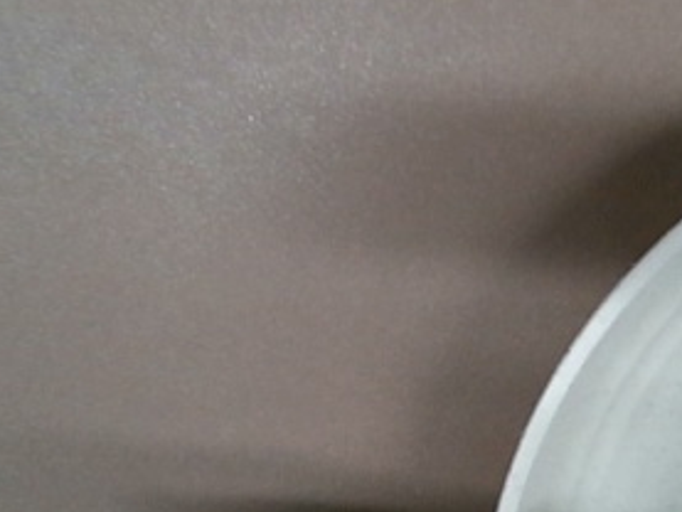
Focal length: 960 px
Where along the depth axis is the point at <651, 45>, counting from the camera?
It's 0.168m away.
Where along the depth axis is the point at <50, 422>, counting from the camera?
It's 0.195m away.
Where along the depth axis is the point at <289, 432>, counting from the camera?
It's 0.187m away.
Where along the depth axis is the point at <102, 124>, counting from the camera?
It's 0.187m away.
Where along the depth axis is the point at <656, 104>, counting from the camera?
It's 0.169m away.
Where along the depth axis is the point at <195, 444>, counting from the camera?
It's 0.191m away.
